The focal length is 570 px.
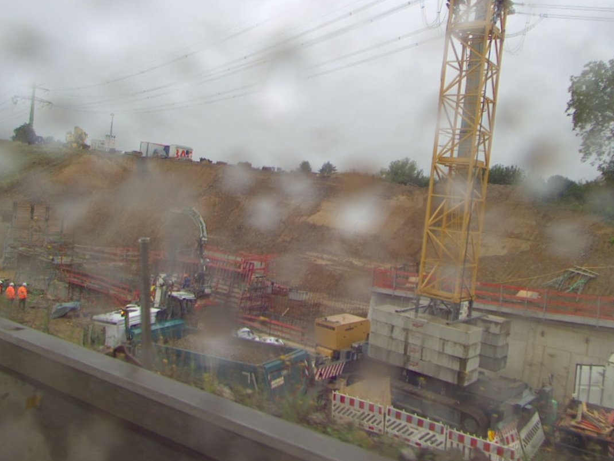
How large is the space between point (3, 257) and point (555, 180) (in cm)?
6140

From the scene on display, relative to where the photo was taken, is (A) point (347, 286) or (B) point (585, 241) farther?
(A) point (347, 286)

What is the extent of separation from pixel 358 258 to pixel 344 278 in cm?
713

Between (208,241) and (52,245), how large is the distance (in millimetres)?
741

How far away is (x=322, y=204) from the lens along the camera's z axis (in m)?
69.7

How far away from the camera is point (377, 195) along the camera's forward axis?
67.7m

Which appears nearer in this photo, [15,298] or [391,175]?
[15,298]

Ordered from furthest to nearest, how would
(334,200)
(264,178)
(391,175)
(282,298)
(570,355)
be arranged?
1. (391,175)
2. (334,200)
3. (282,298)
4. (570,355)
5. (264,178)

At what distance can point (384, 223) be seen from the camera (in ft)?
206

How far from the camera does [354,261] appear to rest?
5779 centimetres

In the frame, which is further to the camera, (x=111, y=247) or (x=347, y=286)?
(x=347, y=286)

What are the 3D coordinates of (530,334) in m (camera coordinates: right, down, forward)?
(11.97, 5.37, 30.90)

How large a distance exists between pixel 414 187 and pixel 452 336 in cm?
4834

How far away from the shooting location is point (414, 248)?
61.3 metres

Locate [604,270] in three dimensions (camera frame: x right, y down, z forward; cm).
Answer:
(1779, 229, 3444)

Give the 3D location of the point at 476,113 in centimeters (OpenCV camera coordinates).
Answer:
(626, -416, 2108)

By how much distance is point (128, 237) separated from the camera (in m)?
2.63

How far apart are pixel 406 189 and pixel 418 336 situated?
156 ft

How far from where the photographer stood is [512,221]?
54.4m

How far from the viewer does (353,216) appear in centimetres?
6565

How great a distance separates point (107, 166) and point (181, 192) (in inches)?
16.8

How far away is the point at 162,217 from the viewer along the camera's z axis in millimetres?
2818

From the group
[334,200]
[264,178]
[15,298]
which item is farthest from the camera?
[334,200]
